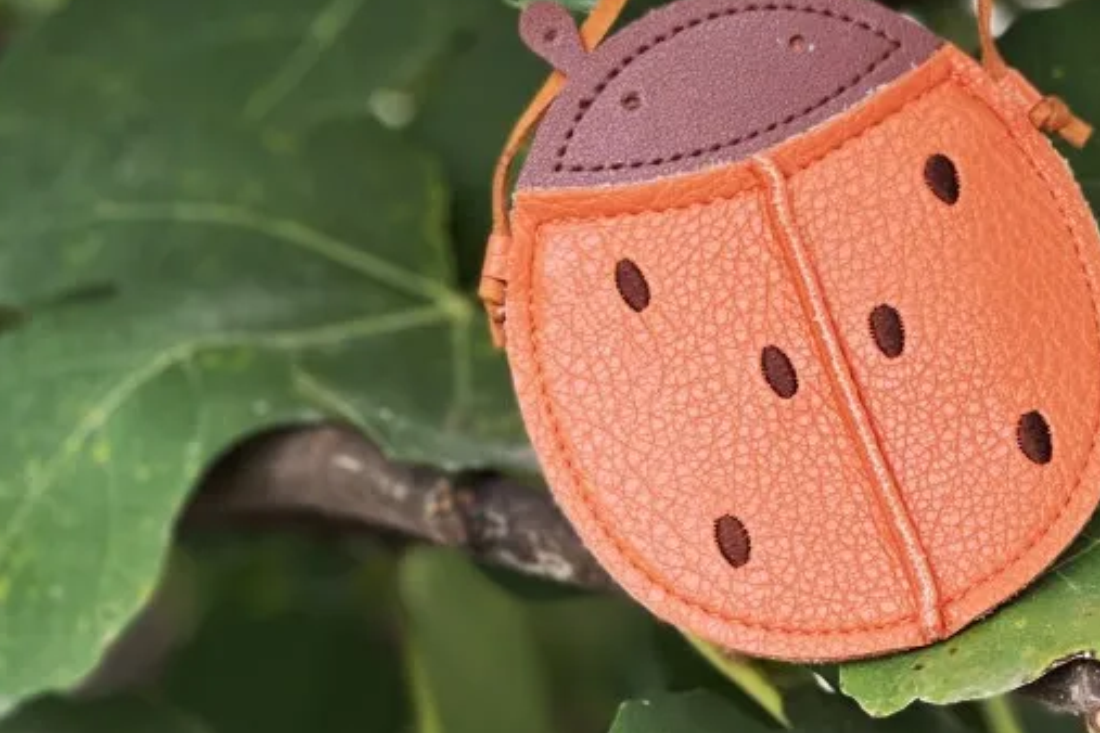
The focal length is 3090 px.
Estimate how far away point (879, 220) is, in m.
0.531
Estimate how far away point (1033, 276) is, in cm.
53.7
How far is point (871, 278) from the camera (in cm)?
52.9
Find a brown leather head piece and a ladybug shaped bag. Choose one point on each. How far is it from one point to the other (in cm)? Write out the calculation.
Brown leather head piece: at (714, 74), depth ≈ 53.7 cm
Ladybug shaped bag: at (806, 322), depth ≈ 52.7 cm
Difference in the image plane ≈ 4.5 cm
Depth difference = 53.7 - 52.7 = 1.0 cm
Total distance = √(difference in the image plane² + depth difference²) = √(4.5² + 1.0²) = 4.6 cm
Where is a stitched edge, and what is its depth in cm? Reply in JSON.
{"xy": [853, 402], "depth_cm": 52.5}
